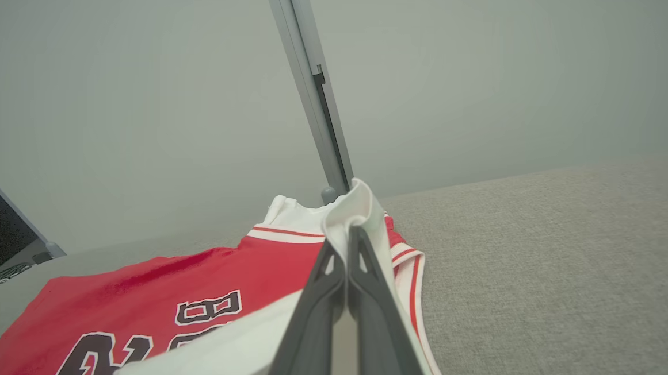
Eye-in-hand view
| distance camera to the spot at column 243, row 56 | 58.8 cm |
| more distant: the spot at column 222, row 126 or the spot at column 387, row 80 | The spot at column 222, row 126 |
| depth of the spot at column 87, row 174 | 77.2 cm |
| nearer of the spot at column 630, row 266 and the spot at column 390, row 177 | The spot at column 630, row 266 |
| lens-to-spot at column 517, row 56 distance | 51.8 cm |
